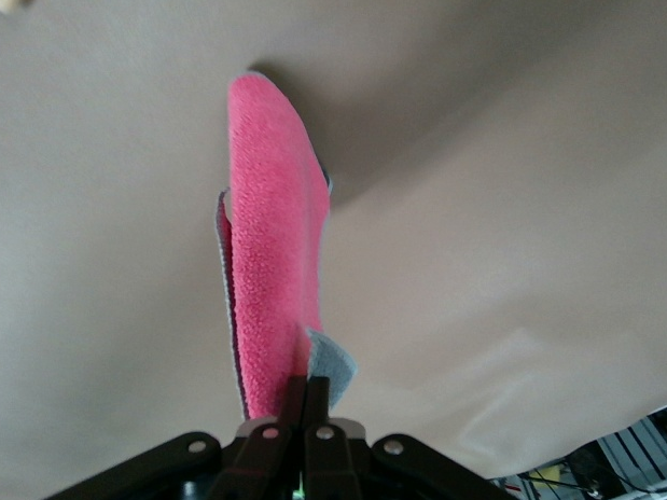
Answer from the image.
How far off is the cloth at (268, 237) from whoever took this picture?

18.9 cm

depth from camera for the spot at pixel (60, 485)

64.8 cm

Now determine: the spot at pixel (275, 294) or the spot at pixel (525, 394), which is farther from the camera?

The spot at pixel (525, 394)

Measure the spot at pixel (211, 422) to the cloth at (268, 237), straight line.

46.5 cm

For the log: distance between the spot at pixel (275, 294) and the spot at pixel (252, 250)?

2.3 cm

How much distance separates the camera from the spot at pixel (252, 250)?

18.5 cm

